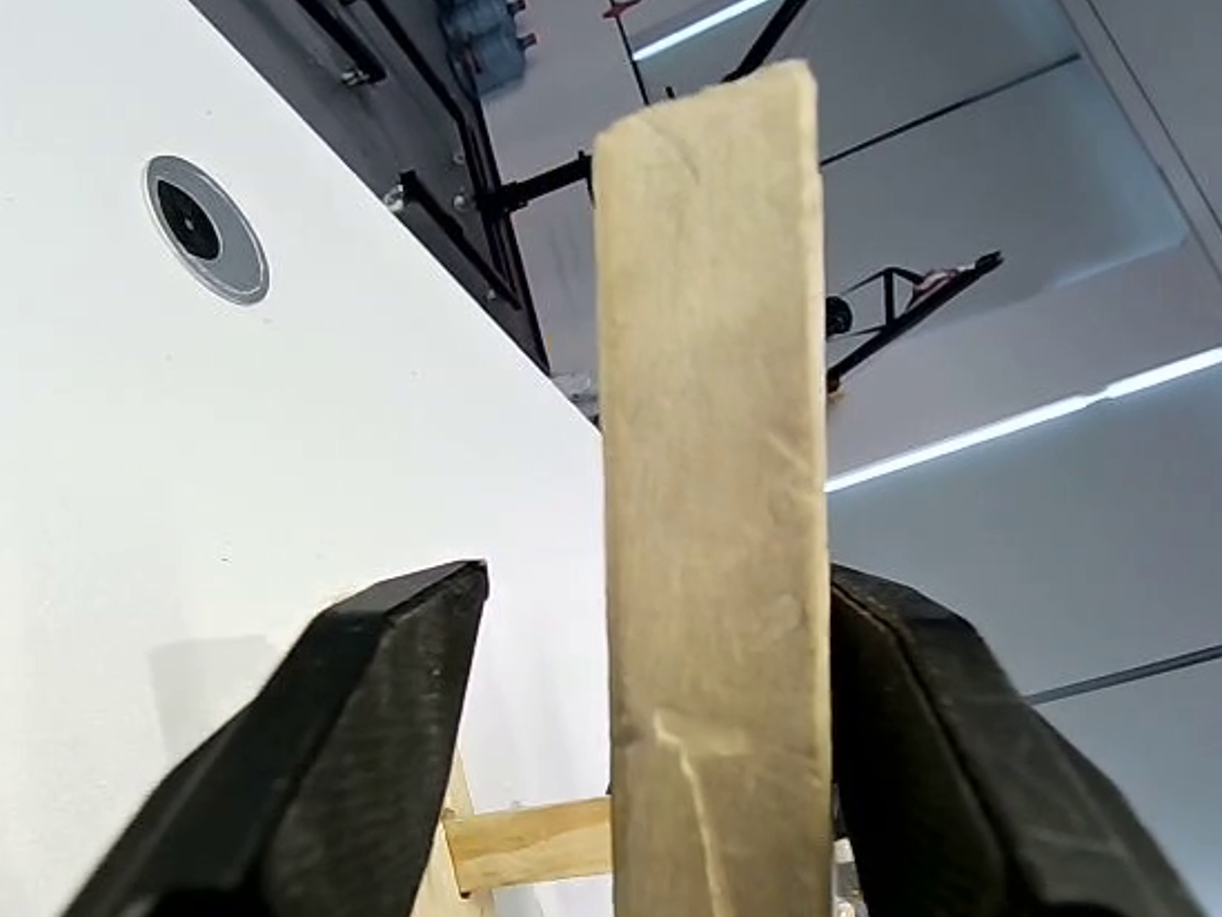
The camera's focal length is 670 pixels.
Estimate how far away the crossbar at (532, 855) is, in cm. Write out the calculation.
Physical size ≈ 2.8 cm
Edges: (525, 808), (536, 883)
Apparent size = √((536 − 525)² + (883 − 808)²) = 76 px
Depth = focal length × physical size ÷ apparent size = 670 × 2.8 ÷ 76 = 24.7 cm
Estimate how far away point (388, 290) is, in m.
0.410
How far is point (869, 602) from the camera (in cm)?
7.5
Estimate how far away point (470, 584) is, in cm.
9.3
